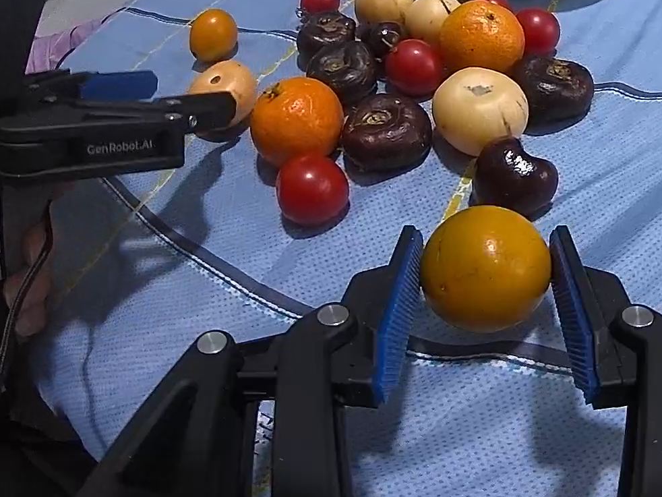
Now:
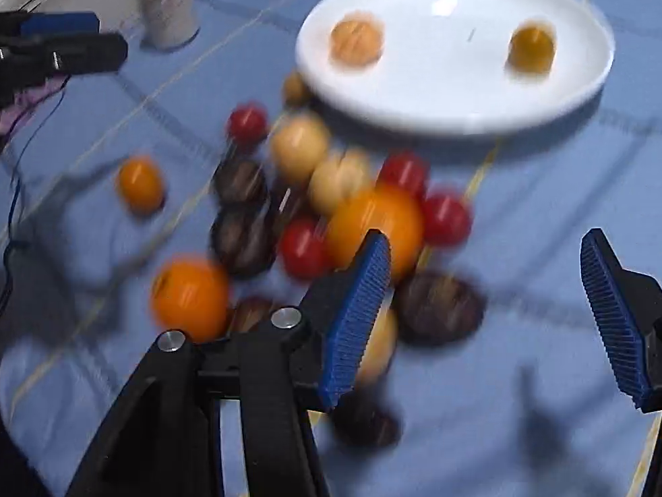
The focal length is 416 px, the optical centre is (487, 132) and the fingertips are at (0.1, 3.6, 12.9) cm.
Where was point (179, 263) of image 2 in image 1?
[287, 80]
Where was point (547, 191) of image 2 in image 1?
[608, 20]
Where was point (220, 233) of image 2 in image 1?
[320, 68]
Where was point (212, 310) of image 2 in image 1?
[328, 118]
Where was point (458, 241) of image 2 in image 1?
[553, 44]
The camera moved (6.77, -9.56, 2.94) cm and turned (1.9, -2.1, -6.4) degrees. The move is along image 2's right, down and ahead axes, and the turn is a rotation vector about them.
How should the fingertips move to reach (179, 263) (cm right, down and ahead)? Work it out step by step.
Match in image 1: (287, 80)
Lens distortion: too large to triangulate
Estimated depth ≈ 15.7 cm
Right of the camera ≈ -15.3 cm
Down from the camera ≈ 6.5 cm
From the fingertips = (right, down, depth) − fingertips = (-15.3, 6.5, 15.7) − (0.1, 3.6, 12.9) = (-15.4, 2.9, 2.8) cm
If I closed now, would that point be between the fingertips? no
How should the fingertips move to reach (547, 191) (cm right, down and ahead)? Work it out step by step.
Match in image 1: (608, 20)
Lens distortion: small
Corrected for the turn = (608, 20) rotated by (-1.9, 2.1, 6.4) degrees = (635, 48)
Parallax in y = 48 − 191 = -143 px
Pixels from centre = 48 − 132 = -84 px
Depth = (focal length × move down − pixels from centre × move ahead) / parallax = (416 × (-9.56) − (-84) × 2.94) / (-143) = (-3976.96 − (-246.96)) / (-143) = -3730 / (-143) = 26.1 cm
Right of the camera = (x − centre x) × depth / focal length = (547 − 487) × 26.1 / 416 = 3.8 cm
Down from the camera = (y − centre y) × depth / focal length = (191 − 132) × 26.1 / 416 = 3.7 cm
From the fingertips = (right, down, depth) − fingertips = (3.8, 3.7, 26.1) − (0.1, 3.6, 12.9) = (3.7, 0.1, 13.2) cm
If I closed now, would that point be between the fingertips? no
